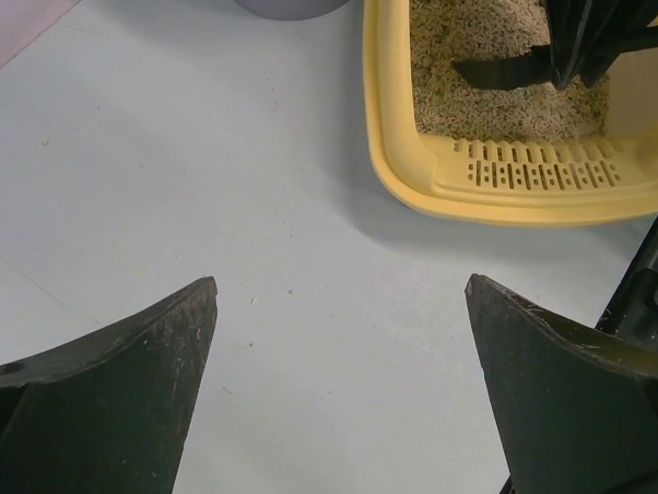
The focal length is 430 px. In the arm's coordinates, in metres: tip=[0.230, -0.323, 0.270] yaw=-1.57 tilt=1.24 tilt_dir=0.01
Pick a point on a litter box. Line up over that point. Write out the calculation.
Litter box: at (632, 172)
Where the gripper would land: (357, 353)
Gap right in the image ≈ 0.222 m
Gap up in the image ≈ 0.128 m
Image right, in the arm's axes = (cos(yaw), sin(yaw)) = (cos(-1.57), sin(-1.57)) = (0.001, -1.000)
Image up, in the arm's axes = (-sin(yaw), cos(yaw)) = (1.000, 0.001)
Move = gap right * image right + gap up * image up = 0.222 * (0.001, -1.000) + 0.128 * (1.000, 0.001) = (0.128, -0.222) m
New position = tip + move = (0.230, -0.323) + (0.128, -0.222) = (0.358, -0.545) m
Distance to move = sqrt(0.128^2 + (-0.222)^2) = 0.256 m
Already lined up (within 0.02 m)? 0.256 >= 0.02, so no
